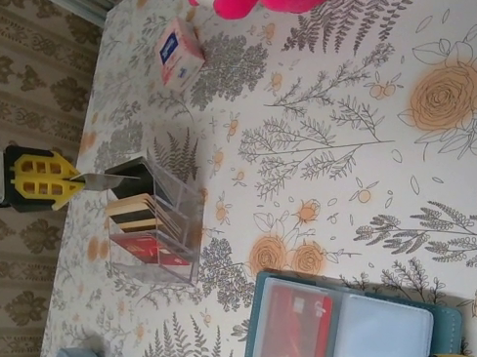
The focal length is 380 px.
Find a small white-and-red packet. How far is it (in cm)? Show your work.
Position in the image: (181, 57)
Endpoints: (161, 75), (194, 35)
Size in pixels = √((194 − 161)² + (75 − 35)²) = 52 px
Actual size ≈ 6.0 cm
Depth = focal length × actual size ÷ size in pixels = 380 × 6.0 ÷ 52 = 43.8 cm
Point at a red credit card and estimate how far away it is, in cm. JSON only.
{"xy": [300, 312], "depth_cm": 27.7}
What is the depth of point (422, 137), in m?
0.243
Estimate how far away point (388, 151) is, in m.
0.259
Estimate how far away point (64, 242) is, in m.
0.684
